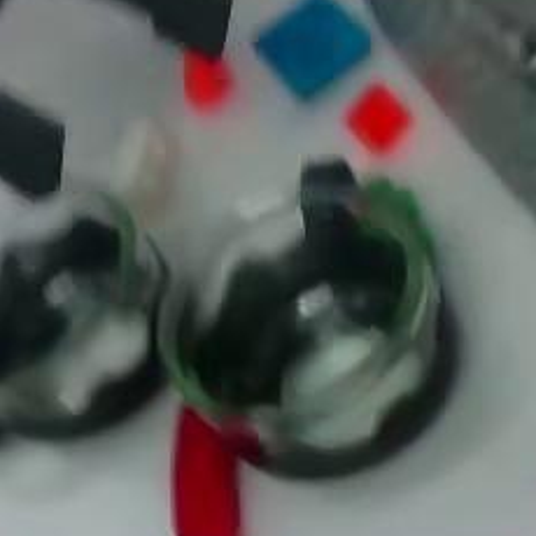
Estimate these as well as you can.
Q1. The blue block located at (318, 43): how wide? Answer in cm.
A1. 3.1 centimeters

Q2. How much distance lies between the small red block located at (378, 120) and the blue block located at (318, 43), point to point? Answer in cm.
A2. 4.5 centimeters

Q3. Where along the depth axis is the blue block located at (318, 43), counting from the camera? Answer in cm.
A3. 47.7 centimeters

